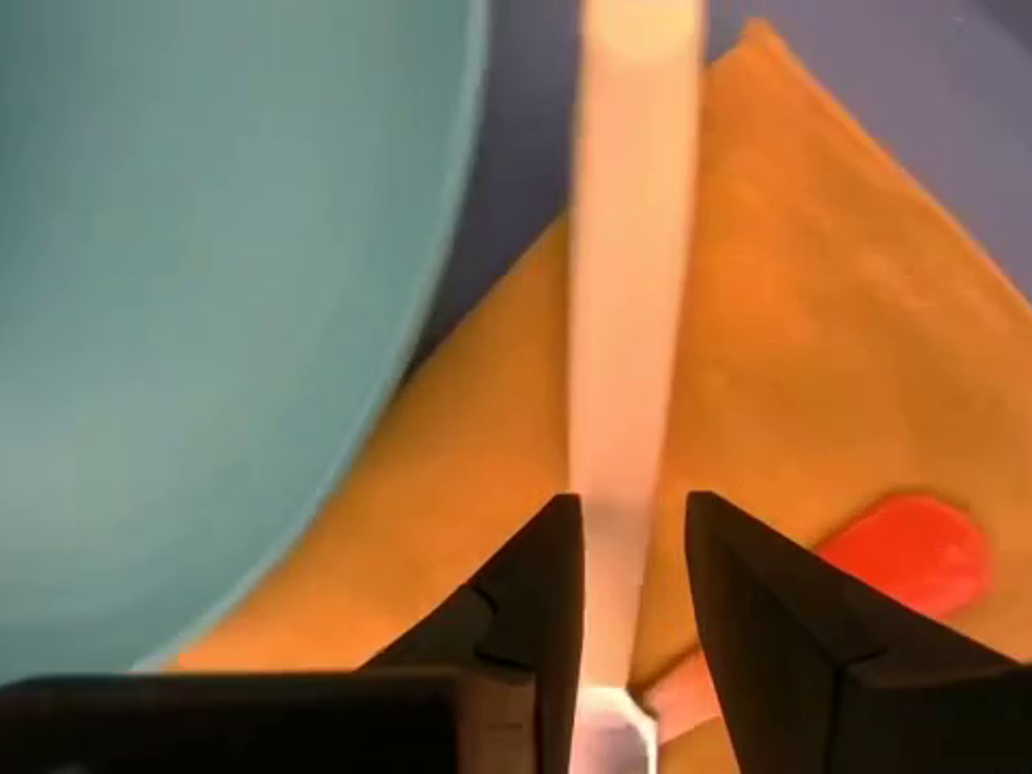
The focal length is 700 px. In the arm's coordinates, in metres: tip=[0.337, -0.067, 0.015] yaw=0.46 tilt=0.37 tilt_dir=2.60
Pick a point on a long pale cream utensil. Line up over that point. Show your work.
Long pale cream utensil: pixel (635, 256)
Going straight down, the gripper lands at: (629, 510)
Gap right in the image ≈ 0.001 m
Gap up in the image ≈ 0.040 m
Image right, in the arm's axes = (cos(yaw), sin(yaw)) = (cos(0.46), sin(0.46)) = (0.896, 0.444)
Image up, in the arm's axes = (-sin(yaw), cos(yaw)) = (-0.444, 0.896)
Move = gap right · image right + gap up · image up = 0.001 · (0.896, 0.444) + 0.040 · (-0.444, 0.896) = (-0.017, 0.036) m
New position = tip + move = (0.337, -0.067) + (-0.017, 0.036) = (0.320, -0.031) m
Length of the move = √((-0.017)² + 0.036²) = 0.040 m
Lined up to begin with (within 0.02 m)? 0.040 ≥ 0.02, so no
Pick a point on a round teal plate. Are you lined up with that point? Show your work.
Round teal plate: pixel (125, 323)
Going straight down, the gripper lands at: (629, 510)
Gap right in the image ≈ -0.107 m
Gap up in the image ≈ 0.033 m
Image right, in the arm's axes = (cos(yaw), sin(yaw)) = (cos(0.46), sin(0.46)) = (0.896, 0.444)
Image up, in the arm's axes = (-sin(yaw), cos(yaw)) = (-0.444, 0.896)
Move = gap right · image right + gap up · image up = -0.107 · (0.896, 0.444) + 0.033 · (-0.444, 0.896) = (-0.111, -0.018) m
New position = tip + move = (0.337, -0.067) + (-0.111, -0.018) = (0.226, -0.085) m
Length of the move = √((-0.111)² + (-0.018)²) = 0.112 m
Lined up (within 0.02 m)? 0.112 ≥ 0.02, so no
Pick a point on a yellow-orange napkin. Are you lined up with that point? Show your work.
Yellow-orange napkin: pixel (901, 388)
Going straight down, the gripper lands at: (629, 510)
Gap right in the image ≈ 0.043 m
Gap up in the image ≈ 0.020 m
Image right, in the arm's axes = (cos(yaw), sin(yaw)) = (cos(0.46), sin(0.46)) = (0.896, 0.444)
Image up, in the arm's axes = (-sin(yaw), cos(yaw)) = (-0.444, 0.896)
Move = gap right · image right + gap up · image up = 0.043 · (0.896, 0.444) + 0.020 · (-0.444, 0.896) = (0.030, 0.037) m
New position = tip + move = (0.337, -0.067) + (0.030, 0.037) = (0.367, -0.030) m
Length of the move = √(0.030² + 0.037²) = 0.048 m
Lined up (within 0.02 m)? 0.048 ≥ 0.02, so no
